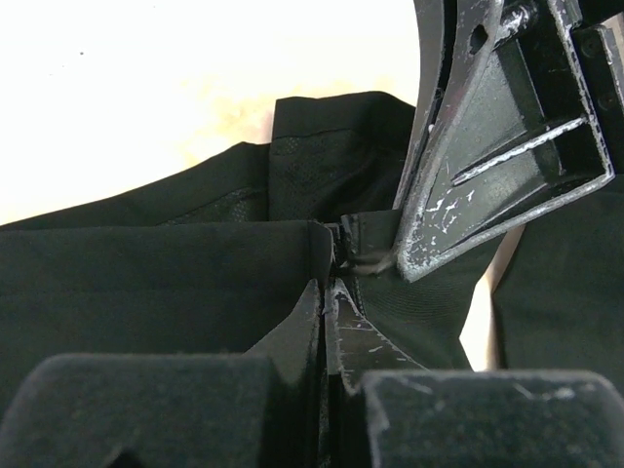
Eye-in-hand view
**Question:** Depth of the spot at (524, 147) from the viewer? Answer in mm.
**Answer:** 141 millimetres

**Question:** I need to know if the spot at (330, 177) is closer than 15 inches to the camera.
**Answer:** yes

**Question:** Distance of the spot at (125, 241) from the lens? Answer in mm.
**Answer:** 235 millimetres

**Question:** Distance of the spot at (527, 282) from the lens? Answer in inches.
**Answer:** 10.5 inches

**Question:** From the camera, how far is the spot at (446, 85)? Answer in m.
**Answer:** 0.150 metres

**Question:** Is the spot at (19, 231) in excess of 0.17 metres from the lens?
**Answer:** yes

